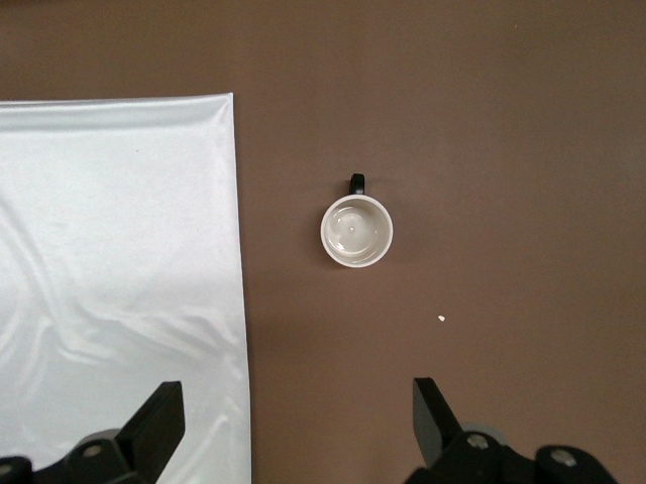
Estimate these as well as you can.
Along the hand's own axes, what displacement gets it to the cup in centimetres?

right: 6.4 cm, up: 3.9 cm, forward: 43.3 cm

